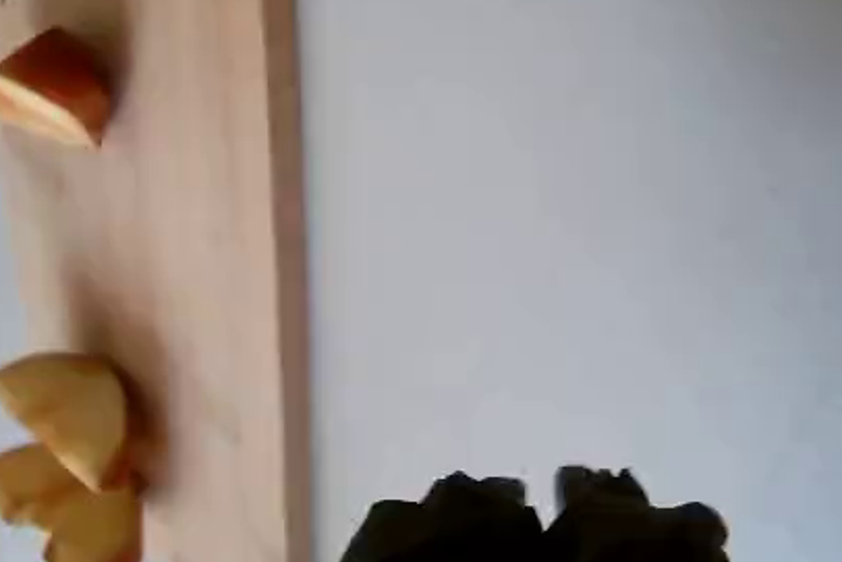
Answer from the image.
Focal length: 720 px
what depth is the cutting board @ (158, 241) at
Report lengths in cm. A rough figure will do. About 22 cm.
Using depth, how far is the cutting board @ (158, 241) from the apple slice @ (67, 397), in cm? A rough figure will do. Straight line: 7 cm.
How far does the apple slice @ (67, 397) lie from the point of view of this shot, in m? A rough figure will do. Close to 0.25 m.
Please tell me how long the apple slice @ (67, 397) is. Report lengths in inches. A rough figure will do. Around 2 in long.
